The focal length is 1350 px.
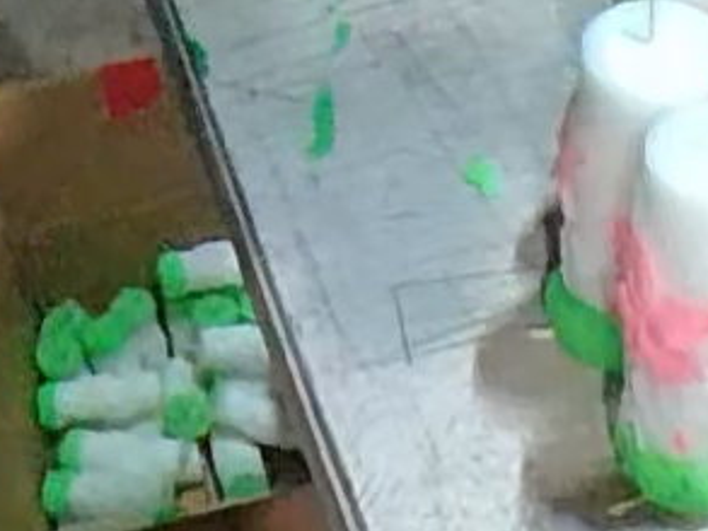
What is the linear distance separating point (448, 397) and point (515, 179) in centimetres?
9.2

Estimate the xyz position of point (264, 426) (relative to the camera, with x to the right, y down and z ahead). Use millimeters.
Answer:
(-83, 151, 1297)

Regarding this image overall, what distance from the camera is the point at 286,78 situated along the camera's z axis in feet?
1.622

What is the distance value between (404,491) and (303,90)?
0.589ft

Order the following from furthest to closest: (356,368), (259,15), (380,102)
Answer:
(259,15), (380,102), (356,368)

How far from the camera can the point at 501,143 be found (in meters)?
0.455

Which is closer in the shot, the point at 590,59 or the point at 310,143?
the point at 590,59

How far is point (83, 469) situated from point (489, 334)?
959 mm

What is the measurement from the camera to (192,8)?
0.548 m

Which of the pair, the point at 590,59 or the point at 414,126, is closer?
the point at 590,59

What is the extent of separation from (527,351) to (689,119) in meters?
0.117

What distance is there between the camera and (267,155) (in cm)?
47.1

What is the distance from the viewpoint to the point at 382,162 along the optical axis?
45.6cm

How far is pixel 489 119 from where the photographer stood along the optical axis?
464 millimetres

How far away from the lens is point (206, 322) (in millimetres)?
1355

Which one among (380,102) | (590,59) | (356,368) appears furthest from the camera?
(380,102)

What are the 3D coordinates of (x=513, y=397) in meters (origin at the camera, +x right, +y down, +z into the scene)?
(0.045, 0.037, 0.380)

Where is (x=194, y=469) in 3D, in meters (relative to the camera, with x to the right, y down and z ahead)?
(-0.150, 0.193, 1.309)

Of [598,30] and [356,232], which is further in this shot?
[356,232]

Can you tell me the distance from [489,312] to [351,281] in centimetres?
4.5

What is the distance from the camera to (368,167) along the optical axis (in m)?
0.456

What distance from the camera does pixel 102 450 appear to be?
4.253 ft

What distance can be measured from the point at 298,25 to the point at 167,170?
837 mm
